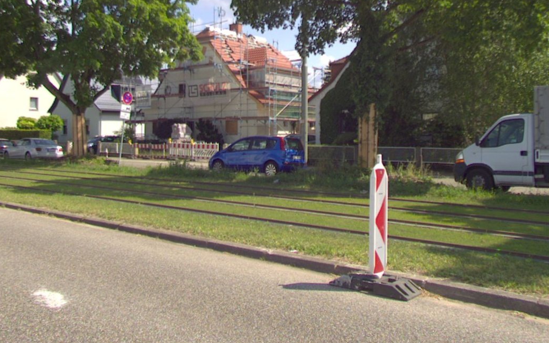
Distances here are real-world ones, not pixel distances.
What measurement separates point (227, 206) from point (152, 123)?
32.5 metres

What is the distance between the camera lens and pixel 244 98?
124ft

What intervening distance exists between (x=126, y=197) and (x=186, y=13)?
55.3ft

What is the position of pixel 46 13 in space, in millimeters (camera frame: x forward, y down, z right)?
(31018, -9432, -14077)

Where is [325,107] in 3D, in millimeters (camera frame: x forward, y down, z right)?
(33385, -3990, 3146)

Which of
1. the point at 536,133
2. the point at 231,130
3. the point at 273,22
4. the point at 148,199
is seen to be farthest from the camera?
the point at 231,130

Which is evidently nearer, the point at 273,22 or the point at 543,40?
the point at 543,40

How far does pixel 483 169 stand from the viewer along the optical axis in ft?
47.7

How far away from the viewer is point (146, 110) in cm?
4301

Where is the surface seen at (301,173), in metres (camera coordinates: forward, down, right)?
(17.46, 0.04, 0.85)

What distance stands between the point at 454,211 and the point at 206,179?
9.53m

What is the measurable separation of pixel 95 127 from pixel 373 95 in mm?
38403

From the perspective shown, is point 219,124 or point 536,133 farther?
point 219,124

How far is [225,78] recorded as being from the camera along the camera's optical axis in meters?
38.8

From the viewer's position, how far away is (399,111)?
25.6 m

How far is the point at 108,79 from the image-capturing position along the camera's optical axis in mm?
27517

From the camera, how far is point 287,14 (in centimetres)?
1929

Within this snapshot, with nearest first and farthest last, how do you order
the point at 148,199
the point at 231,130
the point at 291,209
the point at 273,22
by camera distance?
the point at 291,209 < the point at 148,199 < the point at 273,22 < the point at 231,130

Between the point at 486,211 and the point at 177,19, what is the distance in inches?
848

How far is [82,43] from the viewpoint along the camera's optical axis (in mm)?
23556

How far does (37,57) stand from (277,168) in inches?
584

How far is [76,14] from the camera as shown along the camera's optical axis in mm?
25866

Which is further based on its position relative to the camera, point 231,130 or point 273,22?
point 231,130
